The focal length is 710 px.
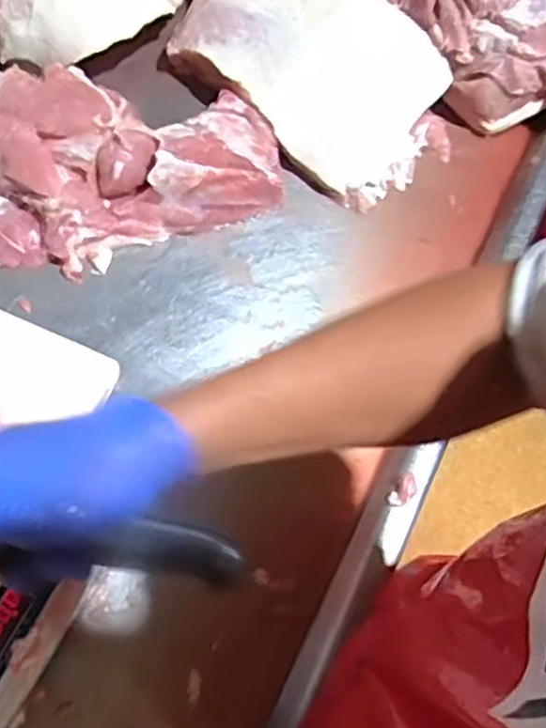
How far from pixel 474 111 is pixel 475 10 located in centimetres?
10.7

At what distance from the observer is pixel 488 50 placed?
826 millimetres

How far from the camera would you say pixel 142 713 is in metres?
0.564

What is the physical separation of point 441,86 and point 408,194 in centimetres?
13.9

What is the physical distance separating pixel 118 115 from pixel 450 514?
1.132 meters

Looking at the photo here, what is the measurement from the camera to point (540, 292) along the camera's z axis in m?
0.359

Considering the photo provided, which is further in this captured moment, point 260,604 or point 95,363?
point 260,604

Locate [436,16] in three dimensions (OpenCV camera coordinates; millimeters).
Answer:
(180, -389, 818)

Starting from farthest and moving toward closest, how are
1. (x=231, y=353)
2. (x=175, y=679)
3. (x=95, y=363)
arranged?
(x=231, y=353)
(x=175, y=679)
(x=95, y=363)

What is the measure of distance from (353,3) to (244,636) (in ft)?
2.281

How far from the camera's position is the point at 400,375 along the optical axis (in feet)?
1.202

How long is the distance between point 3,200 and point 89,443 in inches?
19.75

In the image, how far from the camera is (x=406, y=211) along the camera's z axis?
0.821 m

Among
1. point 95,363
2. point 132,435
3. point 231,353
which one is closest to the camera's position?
point 132,435

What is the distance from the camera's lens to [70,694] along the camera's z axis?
0.559m

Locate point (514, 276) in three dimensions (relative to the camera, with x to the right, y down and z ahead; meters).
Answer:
(0.123, -0.045, 0.380)

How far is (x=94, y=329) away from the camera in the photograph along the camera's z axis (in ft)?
2.276

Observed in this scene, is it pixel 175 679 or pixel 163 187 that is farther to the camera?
pixel 163 187

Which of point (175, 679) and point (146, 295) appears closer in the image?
point (175, 679)

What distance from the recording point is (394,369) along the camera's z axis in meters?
0.366

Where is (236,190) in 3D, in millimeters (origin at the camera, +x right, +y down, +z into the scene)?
(-40, -184, 747)

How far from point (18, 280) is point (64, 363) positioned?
10.41 inches

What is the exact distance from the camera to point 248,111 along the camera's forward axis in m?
0.783
